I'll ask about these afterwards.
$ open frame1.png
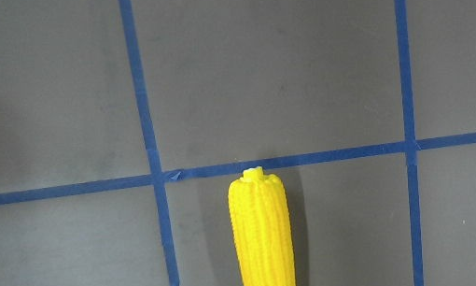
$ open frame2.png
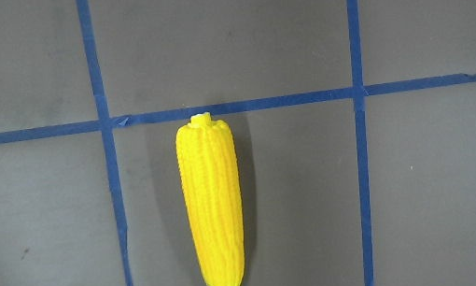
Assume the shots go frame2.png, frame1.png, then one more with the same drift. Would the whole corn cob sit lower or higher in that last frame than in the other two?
lower
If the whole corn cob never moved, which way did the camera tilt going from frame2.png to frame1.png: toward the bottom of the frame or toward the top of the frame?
toward the top of the frame
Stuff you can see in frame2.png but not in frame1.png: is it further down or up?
down
